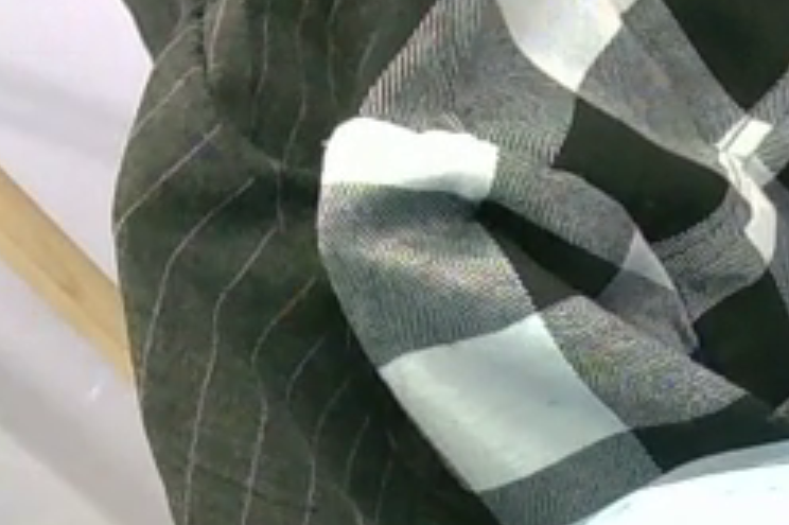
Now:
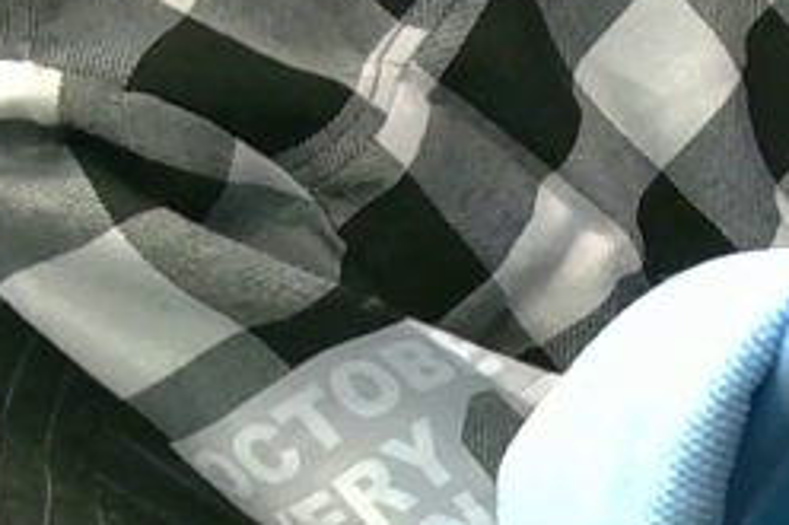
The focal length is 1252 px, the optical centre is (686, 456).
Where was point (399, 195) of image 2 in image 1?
[756, 291]
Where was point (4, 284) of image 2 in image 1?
[391, 365]
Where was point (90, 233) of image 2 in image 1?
[508, 318]
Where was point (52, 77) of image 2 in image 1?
[489, 151]
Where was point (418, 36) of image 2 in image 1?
[763, 130]
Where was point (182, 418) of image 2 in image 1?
[534, 517]
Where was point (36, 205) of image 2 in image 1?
[456, 284]
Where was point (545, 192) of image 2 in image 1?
out of view
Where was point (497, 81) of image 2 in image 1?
out of view
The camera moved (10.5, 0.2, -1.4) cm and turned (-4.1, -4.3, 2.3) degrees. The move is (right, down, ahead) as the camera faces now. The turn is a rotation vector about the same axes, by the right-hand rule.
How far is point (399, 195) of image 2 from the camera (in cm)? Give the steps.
Match in image 1: (756, 291)
Lens distortion: small
Corrected for the turn = (756, 291) rotated by (4.1, 4.3, -2.3) degrees = (844, 193)
Shift in x = 844 - 399 = 445 px
Pixels from centre = 844 - 686 = 158 px
Depth = (focal length * move right - pixels from centre * move ahead) / shift = (1252 * 10.5 - 158 * (-1.4)) / 445 = (13146 - (-221.2)) / 445 = 13367.2 / 445 = 30.0 cm
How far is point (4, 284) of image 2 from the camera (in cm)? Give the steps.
Match in image 1: (391, 365)
Lens distortion: small
Corrected for the turn = (391, 365) rotated by (4.1, 4.3, -2.3) degrees = (482, 286)
Shift in x = 482 - 4 = 478 px
Pixels from centre = 482 - 686 = -204 px
Depth = (focal length * move right - pixels from centre * move ahead) / shift = (1252 * 10.5 - (-204) * (-1.4)) / 478 = (13146 - 285.6) / 478 = 12860.4 / 478 = 26.9 cm
